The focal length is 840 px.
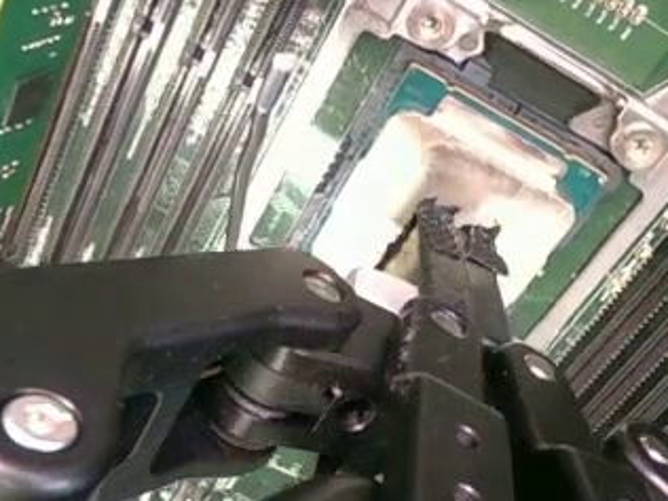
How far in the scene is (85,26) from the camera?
6.18 inches

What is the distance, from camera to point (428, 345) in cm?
11.5

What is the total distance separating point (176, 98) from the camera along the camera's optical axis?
167 millimetres

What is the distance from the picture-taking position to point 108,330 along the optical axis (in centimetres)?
8.4

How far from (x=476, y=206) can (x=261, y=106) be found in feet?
0.15

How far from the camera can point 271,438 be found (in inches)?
4.24

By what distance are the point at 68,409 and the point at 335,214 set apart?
10.3 cm

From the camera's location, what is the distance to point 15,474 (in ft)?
0.21

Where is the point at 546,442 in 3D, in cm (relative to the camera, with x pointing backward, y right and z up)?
(-10.4, 2.7, -2.4)

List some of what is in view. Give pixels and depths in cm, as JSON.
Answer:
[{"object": "cpu", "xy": [453, 168], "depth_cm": 16.2}]

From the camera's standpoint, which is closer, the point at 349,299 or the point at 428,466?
the point at 428,466

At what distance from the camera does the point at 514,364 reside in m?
0.13

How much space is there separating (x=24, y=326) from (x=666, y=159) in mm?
128

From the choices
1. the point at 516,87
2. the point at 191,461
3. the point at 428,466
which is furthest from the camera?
the point at 516,87

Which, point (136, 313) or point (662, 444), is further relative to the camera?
point (662, 444)

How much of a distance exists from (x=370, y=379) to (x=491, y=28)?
0.241 ft

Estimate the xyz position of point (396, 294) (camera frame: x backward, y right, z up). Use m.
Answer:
(-0.143, 0.011, -0.008)

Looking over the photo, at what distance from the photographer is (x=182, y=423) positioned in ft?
0.35
